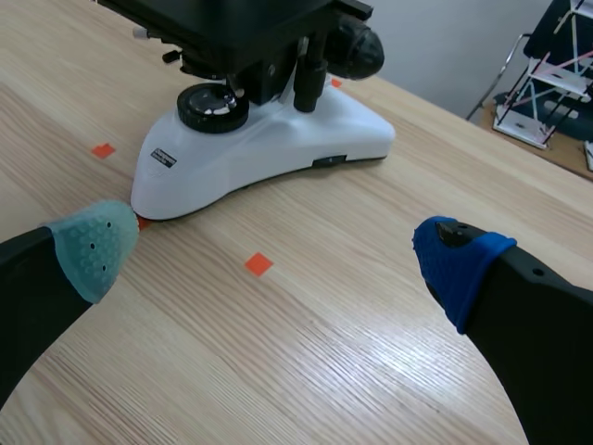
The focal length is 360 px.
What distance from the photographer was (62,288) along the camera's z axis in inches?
3.47

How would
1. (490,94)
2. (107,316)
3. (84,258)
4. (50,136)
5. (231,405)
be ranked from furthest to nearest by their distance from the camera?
(490,94)
(50,136)
(107,316)
(231,405)
(84,258)

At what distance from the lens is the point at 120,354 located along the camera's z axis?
270 mm

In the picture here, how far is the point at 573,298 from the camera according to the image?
0.213ft

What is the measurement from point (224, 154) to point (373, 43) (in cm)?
17.6

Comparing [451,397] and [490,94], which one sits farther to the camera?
[490,94]

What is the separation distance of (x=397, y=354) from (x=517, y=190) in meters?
0.301

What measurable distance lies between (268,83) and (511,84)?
132.3 centimetres

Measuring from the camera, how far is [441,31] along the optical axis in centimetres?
126.8

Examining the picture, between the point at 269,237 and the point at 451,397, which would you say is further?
the point at 269,237

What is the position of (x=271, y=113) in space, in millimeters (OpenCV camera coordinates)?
(-31, -107, 364)

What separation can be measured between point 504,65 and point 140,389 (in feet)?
4.748

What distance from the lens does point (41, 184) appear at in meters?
0.351

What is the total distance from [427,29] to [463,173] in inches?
40.92

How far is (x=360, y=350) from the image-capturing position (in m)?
0.303

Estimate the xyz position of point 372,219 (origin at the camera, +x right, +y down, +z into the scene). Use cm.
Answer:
(7.7, -0.2, 39.7)

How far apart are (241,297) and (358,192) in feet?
0.605

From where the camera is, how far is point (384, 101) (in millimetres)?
552

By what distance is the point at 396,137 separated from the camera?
497 millimetres

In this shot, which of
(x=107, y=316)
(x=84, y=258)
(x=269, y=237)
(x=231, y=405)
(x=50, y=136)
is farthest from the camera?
(x=50, y=136)

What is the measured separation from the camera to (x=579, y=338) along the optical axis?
6.4 centimetres

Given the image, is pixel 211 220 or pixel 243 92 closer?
pixel 243 92

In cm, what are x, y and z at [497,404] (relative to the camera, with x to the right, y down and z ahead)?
(16.0, 15.2, 29.5)
